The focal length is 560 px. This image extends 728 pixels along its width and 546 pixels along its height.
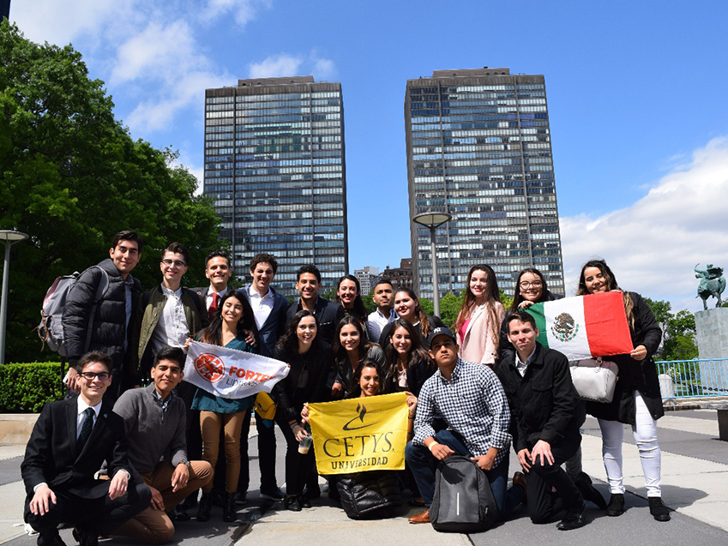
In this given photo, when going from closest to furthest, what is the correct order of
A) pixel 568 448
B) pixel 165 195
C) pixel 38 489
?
pixel 38 489 → pixel 568 448 → pixel 165 195

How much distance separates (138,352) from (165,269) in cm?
80

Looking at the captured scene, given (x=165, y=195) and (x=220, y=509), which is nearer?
(x=220, y=509)

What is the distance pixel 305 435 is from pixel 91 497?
1.85 m

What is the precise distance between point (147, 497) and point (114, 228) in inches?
711

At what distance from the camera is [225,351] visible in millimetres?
4894

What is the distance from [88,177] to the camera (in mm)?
19417

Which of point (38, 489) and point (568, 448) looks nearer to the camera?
point (38, 489)

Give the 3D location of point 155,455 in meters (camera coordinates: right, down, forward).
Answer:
(-1.59, 1.40, 4.25)

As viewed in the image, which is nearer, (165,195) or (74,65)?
(74,65)

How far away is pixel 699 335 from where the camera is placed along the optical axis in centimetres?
1946

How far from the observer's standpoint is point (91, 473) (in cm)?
372

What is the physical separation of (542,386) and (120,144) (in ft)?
73.0

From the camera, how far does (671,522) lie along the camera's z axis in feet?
13.6

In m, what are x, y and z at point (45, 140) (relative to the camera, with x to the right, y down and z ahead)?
(-10.64, -4.43, 18.47)

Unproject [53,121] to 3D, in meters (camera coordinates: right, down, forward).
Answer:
(-10.23, -5.00, 18.24)

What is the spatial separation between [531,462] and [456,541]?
2.74 feet

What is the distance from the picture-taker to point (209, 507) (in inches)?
185

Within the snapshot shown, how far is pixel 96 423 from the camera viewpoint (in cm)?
378

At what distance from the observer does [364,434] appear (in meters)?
4.95

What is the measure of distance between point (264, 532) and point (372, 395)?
57.7 inches

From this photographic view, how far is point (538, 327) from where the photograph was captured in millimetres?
5158

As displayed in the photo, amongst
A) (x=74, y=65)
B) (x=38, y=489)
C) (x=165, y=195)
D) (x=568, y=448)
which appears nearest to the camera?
(x=38, y=489)
